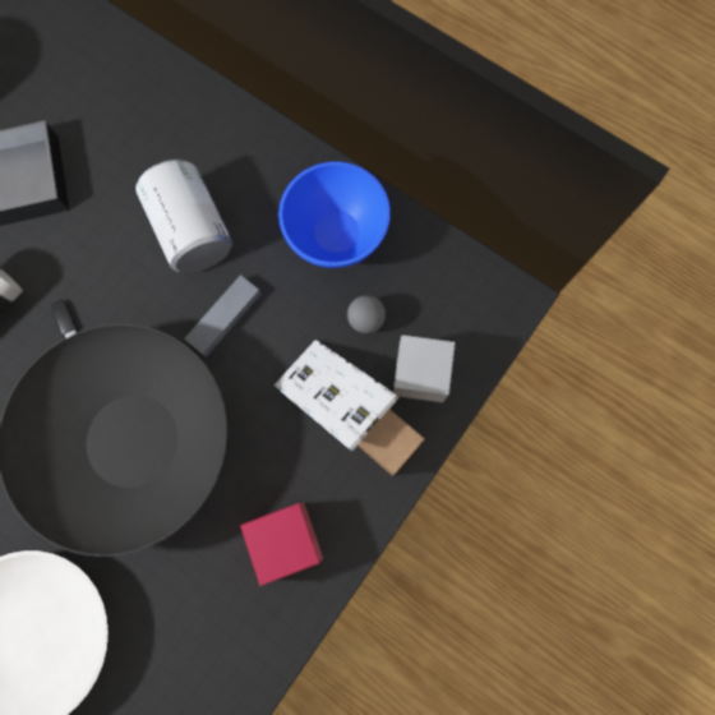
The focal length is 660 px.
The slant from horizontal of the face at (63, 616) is 0 degrees.
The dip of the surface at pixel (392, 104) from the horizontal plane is 90 degrees.
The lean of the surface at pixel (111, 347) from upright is 47 degrees.
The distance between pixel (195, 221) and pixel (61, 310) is 200 millimetres.
